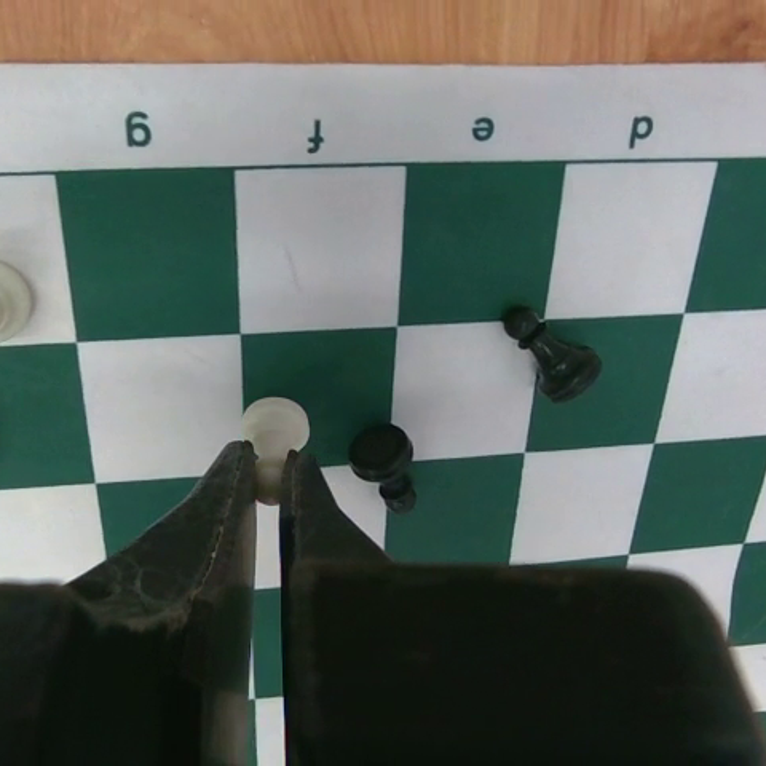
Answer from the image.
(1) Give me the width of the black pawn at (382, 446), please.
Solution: 1.3 cm
